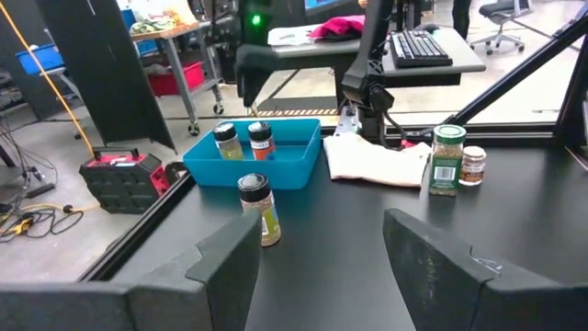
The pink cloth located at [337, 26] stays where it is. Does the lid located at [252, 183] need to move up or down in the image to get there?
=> Up
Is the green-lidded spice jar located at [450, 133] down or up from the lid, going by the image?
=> Up
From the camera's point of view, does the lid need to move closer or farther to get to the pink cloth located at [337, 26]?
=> Farther
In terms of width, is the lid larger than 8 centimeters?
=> No
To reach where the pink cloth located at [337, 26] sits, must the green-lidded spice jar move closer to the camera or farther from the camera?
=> Farther
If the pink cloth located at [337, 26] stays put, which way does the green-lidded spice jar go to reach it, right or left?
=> Left
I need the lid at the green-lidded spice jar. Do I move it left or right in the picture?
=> Right
